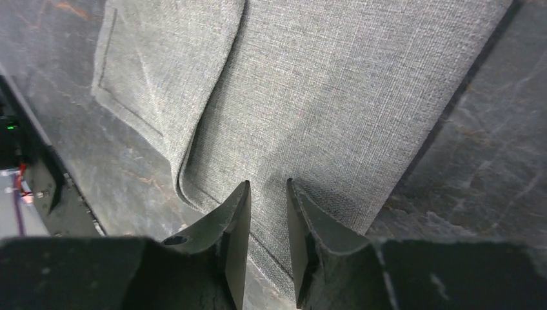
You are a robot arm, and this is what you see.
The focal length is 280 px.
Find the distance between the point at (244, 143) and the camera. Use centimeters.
16.6 cm

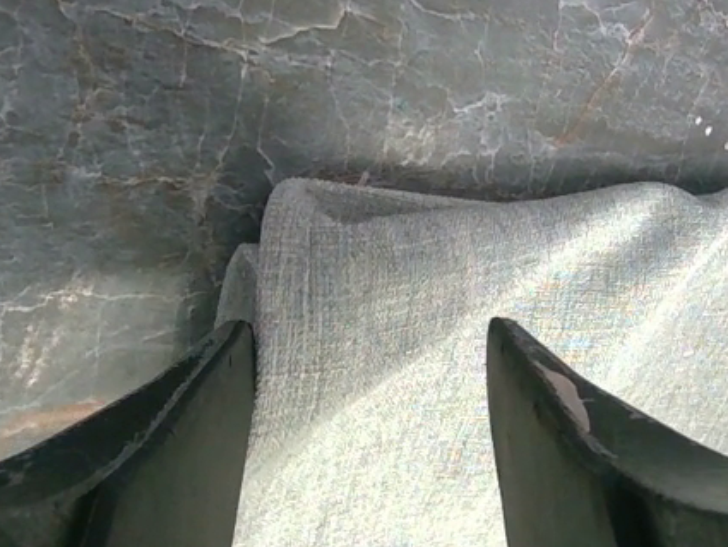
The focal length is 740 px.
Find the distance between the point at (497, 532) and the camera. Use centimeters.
25.9 cm

